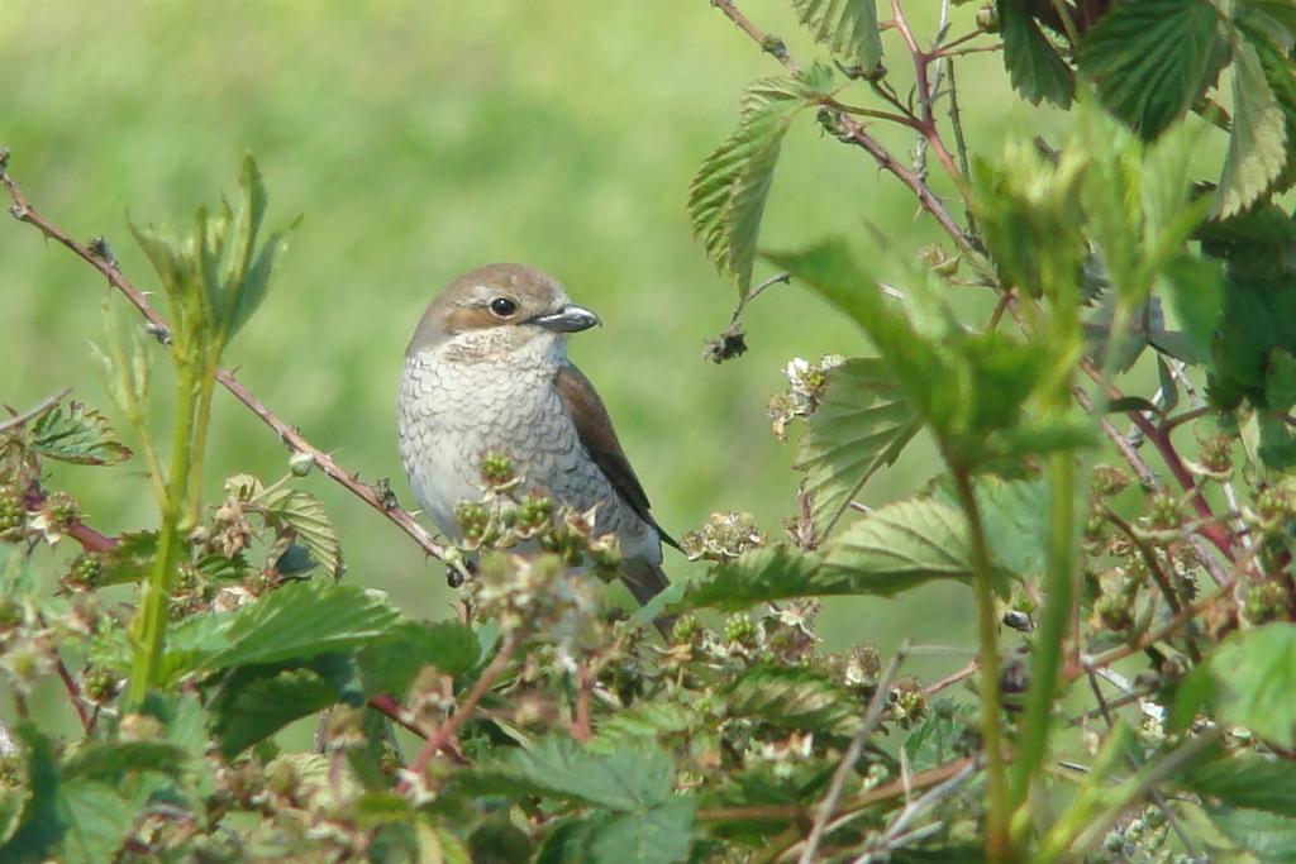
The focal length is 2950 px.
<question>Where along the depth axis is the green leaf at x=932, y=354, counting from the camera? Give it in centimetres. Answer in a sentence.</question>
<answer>From where the picture was taken, the green leaf at x=932, y=354 is about 51.9 cm away.</answer>
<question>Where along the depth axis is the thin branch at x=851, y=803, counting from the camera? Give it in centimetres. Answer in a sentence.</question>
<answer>From where the picture was taken, the thin branch at x=851, y=803 is about 56.5 cm away.</answer>
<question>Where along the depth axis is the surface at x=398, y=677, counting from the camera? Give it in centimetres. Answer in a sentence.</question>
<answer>From where the picture was taken, the surface at x=398, y=677 is about 59.1 cm away.</answer>
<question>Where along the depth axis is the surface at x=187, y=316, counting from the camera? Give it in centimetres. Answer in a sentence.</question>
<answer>From where the picture was taken, the surface at x=187, y=316 is about 55.9 cm away.</answer>
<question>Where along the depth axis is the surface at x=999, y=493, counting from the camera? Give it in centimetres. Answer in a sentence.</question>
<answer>From where the picture was taken, the surface at x=999, y=493 is about 59.3 cm away.</answer>
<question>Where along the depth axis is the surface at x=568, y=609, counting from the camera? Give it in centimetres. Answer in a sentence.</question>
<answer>From where the picture was taken, the surface at x=568, y=609 is about 56.4 cm away.</answer>
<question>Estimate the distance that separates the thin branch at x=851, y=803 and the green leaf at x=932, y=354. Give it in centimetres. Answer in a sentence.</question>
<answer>The thin branch at x=851, y=803 and the green leaf at x=932, y=354 are 9.7 cm apart.</answer>
